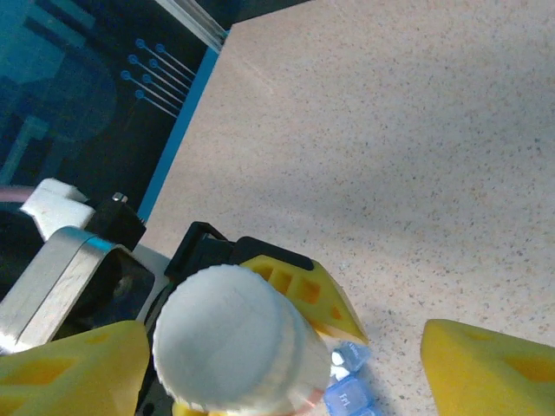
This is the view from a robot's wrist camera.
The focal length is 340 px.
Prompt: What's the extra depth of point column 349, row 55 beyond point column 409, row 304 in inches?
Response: 6.4

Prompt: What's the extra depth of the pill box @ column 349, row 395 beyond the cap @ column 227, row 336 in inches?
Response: 8.8

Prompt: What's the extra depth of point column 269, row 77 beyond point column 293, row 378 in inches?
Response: 19.5

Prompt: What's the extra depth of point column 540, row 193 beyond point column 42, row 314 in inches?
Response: 7.3

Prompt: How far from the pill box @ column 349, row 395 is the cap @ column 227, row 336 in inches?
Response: 10.8

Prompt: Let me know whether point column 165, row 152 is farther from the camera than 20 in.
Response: Yes.

